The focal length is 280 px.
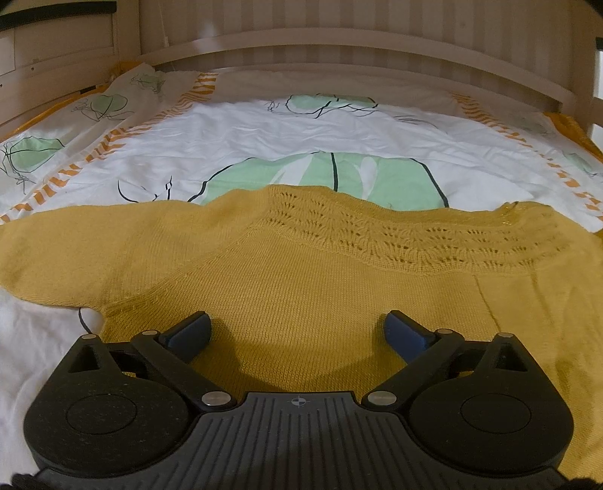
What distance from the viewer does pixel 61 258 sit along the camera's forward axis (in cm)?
15.3

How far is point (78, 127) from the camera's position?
1.402 feet

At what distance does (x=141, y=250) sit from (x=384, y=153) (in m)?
0.264

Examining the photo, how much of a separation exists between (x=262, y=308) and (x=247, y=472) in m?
0.092

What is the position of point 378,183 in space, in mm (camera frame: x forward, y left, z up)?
(224, -67, 57)

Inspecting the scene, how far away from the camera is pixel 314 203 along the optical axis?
209 millimetres

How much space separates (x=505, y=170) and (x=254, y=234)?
1.027 ft

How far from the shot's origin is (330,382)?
10.4 centimetres

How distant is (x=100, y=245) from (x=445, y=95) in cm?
84.7

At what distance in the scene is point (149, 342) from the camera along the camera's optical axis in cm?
8.3

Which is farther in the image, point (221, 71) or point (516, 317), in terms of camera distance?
point (221, 71)

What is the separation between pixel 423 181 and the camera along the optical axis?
0.220 m

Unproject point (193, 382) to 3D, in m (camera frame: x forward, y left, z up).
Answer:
(0.065, 0.028, -0.035)

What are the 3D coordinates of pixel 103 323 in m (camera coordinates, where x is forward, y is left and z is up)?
(0.115, 0.099, -0.037)

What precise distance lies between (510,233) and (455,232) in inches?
2.01

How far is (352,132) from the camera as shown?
372 millimetres

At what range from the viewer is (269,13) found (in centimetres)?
70.3

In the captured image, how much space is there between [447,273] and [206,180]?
0.733 ft

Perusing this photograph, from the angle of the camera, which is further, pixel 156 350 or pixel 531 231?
pixel 531 231

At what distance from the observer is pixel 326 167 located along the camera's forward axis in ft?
0.803

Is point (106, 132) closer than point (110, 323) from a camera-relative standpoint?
No

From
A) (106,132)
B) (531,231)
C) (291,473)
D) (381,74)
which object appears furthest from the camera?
(381,74)

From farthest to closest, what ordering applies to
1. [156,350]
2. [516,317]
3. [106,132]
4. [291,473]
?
[106,132], [516,317], [156,350], [291,473]
